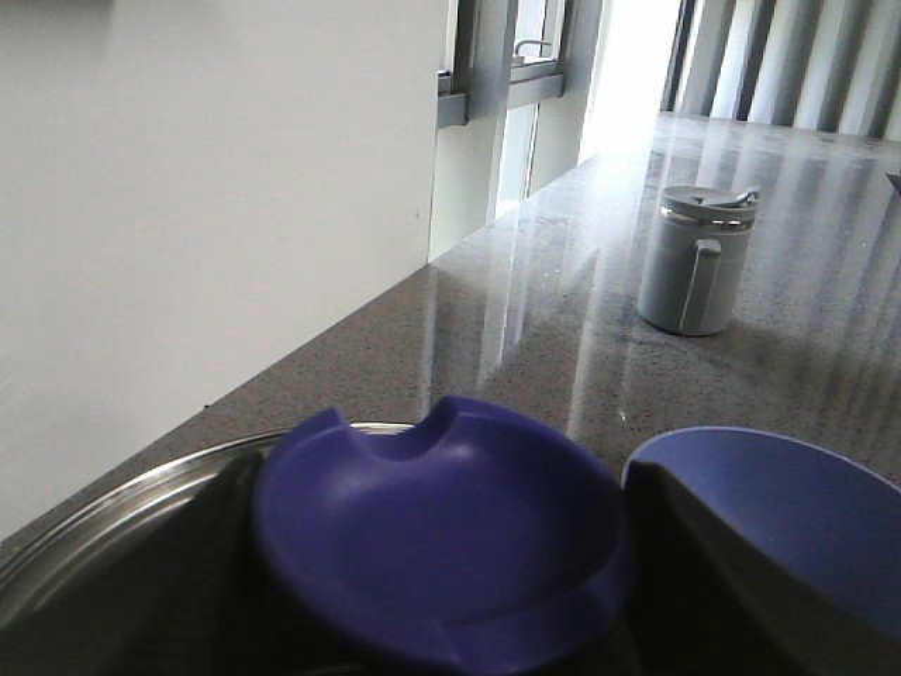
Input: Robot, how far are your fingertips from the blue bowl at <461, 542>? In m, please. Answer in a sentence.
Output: The blue bowl at <461, 542> lies roughly 0.016 m from the fingertips.
